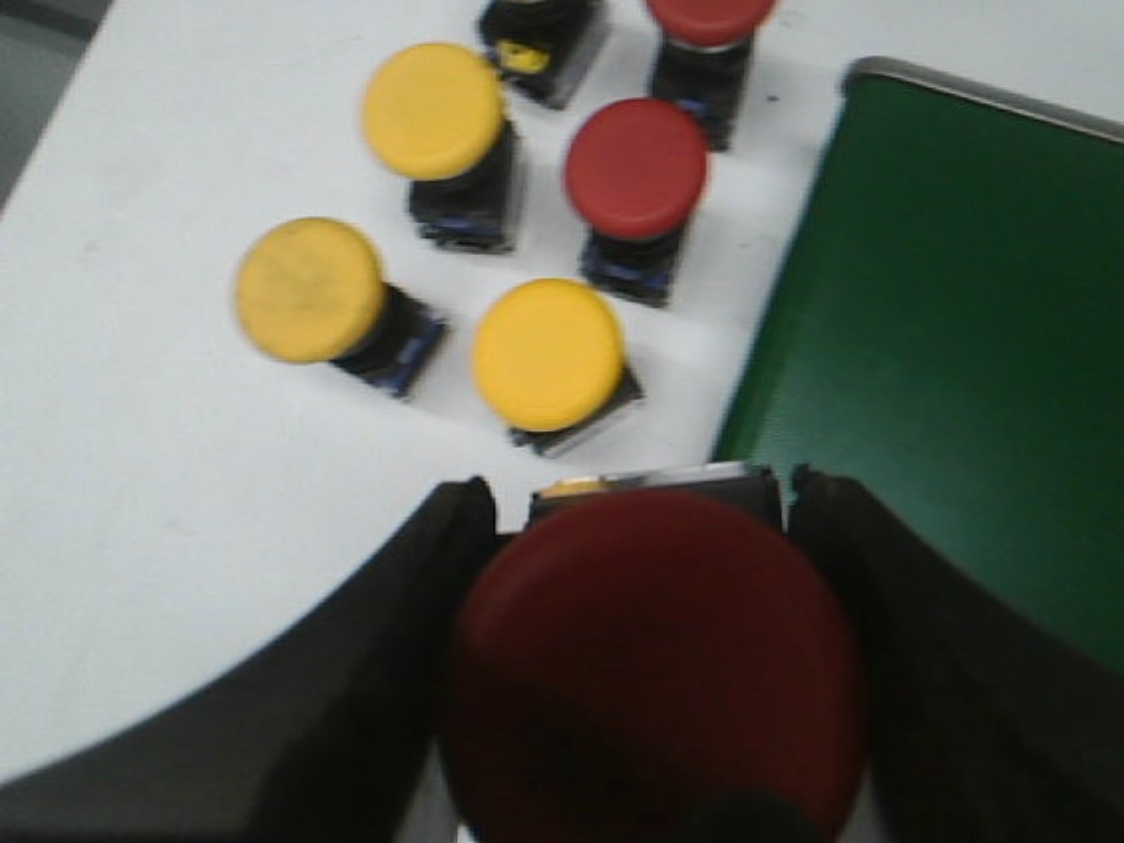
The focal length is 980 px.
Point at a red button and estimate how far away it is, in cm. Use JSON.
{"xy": [653, 663], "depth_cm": 8.3}
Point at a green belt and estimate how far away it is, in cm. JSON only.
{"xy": [1013, 388], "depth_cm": 24.2}
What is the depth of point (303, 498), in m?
0.31
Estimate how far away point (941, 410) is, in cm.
24.1
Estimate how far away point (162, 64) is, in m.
0.35
